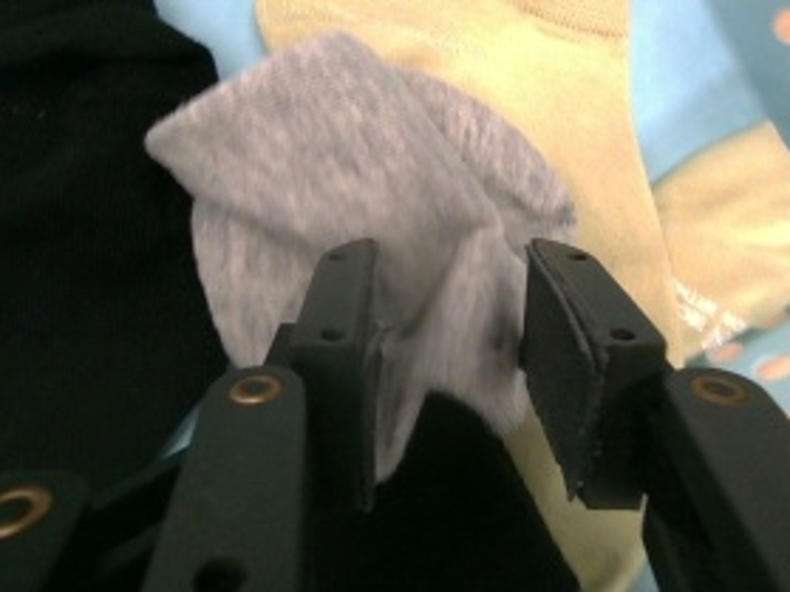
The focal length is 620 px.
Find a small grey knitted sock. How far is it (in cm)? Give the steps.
Pixel: (332, 148)
Opposite edges: (309, 44), (443, 390)
Apparent size = sqrt((443 - 309)**2 + (390 - 44)**2) = 371 px
Physical size ~ 6.0 cm
Depth = focal length * physical size / apparent size = 620 * 6.0 / 371 = 10.0 cm
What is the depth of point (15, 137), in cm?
12.1
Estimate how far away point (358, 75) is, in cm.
10.0
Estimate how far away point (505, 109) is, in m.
0.154
